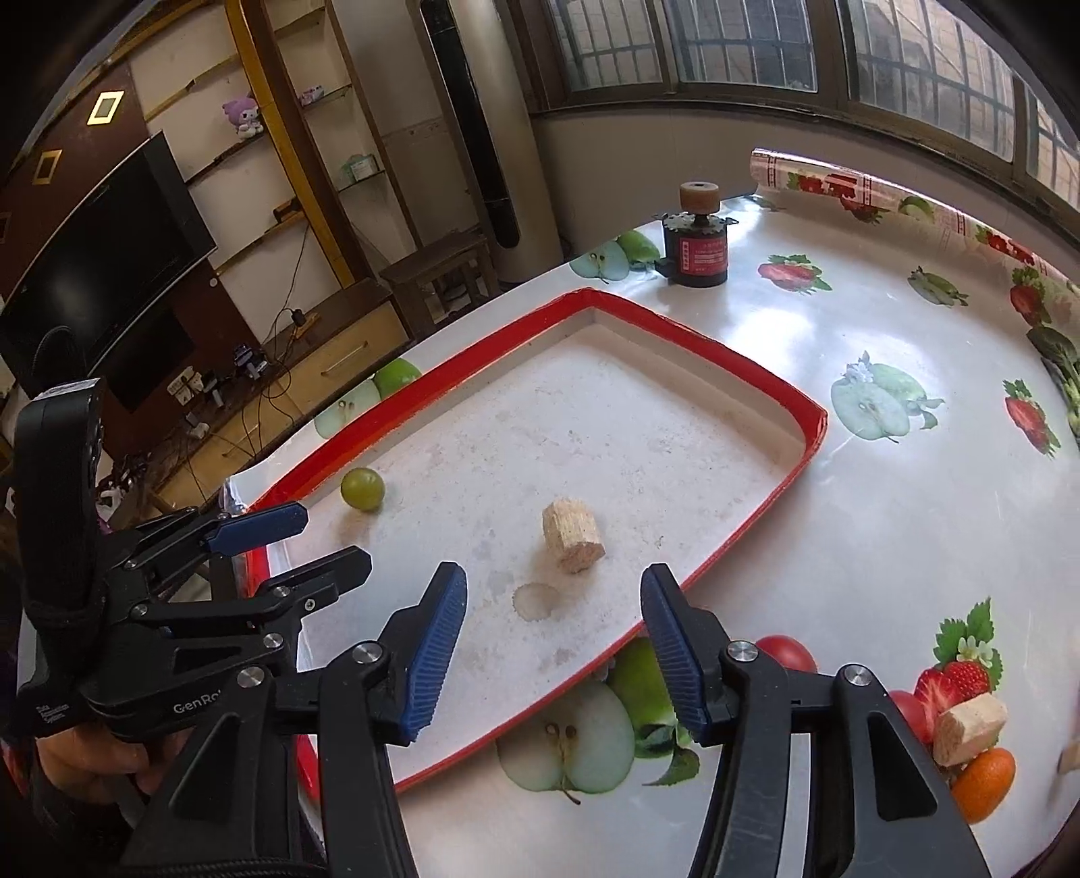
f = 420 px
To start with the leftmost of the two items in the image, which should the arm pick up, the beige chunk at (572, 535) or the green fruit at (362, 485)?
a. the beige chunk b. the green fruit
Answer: b. the green fruit
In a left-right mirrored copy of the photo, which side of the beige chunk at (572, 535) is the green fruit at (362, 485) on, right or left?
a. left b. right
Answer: b. right
